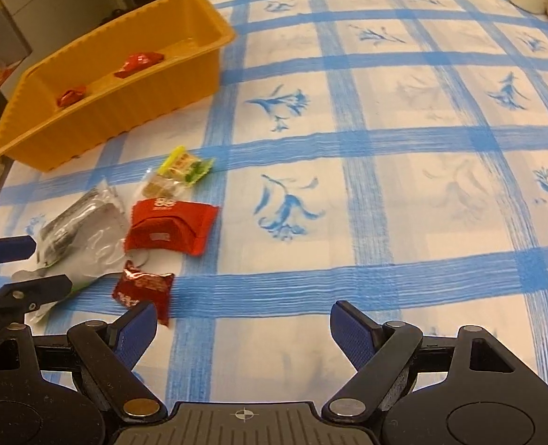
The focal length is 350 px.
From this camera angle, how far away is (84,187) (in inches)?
11.61

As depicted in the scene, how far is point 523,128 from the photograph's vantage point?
0.800ft

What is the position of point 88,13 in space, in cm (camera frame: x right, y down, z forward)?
(-144.3, -168.6, 216.0)

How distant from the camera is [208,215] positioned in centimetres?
24.1

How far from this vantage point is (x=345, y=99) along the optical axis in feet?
0.966

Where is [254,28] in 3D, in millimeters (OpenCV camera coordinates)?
(-21, -249, 403)

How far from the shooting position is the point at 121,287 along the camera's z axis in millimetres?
215

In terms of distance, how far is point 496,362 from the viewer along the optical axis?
7.1 cm

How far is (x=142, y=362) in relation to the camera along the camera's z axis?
196 millimetres

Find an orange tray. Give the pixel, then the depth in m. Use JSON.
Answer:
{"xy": [133, 103], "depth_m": 0.295}

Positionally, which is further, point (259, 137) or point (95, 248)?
point (259, 137)

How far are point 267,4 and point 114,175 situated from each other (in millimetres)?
344

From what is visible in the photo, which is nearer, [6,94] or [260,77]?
[260,77]

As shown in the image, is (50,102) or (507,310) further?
(50,102)

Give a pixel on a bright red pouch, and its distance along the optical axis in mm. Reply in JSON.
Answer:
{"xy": [169, 226], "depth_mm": 223}

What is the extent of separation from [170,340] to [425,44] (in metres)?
0.378

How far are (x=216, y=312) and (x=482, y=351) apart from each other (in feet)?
0.529

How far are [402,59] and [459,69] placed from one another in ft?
0.201

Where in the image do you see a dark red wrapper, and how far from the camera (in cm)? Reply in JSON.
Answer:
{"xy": [144, 287], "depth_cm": 20.8}

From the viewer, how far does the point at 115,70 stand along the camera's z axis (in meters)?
0.413
